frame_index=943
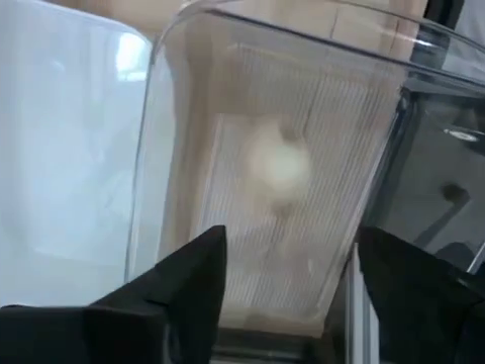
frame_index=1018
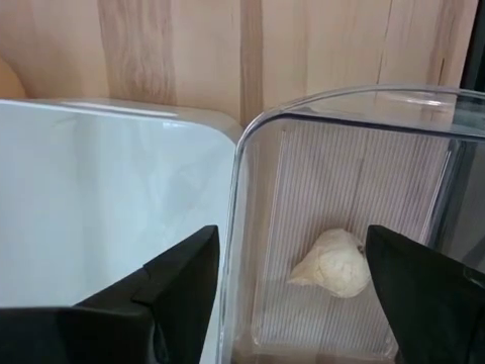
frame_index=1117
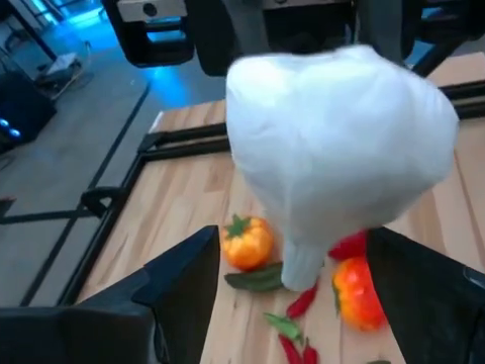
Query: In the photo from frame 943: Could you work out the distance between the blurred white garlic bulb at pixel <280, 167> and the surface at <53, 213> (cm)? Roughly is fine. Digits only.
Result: 18
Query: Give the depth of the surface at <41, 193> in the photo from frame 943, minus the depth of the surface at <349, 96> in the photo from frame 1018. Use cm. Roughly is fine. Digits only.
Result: 4
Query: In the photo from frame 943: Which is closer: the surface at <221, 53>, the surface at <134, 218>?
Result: surface at <221, 53>
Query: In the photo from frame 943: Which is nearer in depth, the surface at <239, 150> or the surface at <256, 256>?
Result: surface at <239, 150>
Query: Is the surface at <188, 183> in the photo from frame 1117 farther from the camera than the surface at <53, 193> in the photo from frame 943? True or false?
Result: True
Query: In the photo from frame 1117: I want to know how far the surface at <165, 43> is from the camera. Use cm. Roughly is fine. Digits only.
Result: 18
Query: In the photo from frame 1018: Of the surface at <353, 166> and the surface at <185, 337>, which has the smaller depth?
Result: surface at <185, 337>
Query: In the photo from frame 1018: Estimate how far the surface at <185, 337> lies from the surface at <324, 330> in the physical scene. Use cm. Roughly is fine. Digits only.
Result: 25
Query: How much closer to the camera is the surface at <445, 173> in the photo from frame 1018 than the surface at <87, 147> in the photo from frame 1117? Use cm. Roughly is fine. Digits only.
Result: 265
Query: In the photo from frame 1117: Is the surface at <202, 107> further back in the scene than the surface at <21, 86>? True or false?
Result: False
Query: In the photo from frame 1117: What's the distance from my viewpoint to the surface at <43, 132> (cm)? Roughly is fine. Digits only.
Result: 343
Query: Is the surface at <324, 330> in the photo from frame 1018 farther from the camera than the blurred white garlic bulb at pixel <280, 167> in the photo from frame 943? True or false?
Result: True
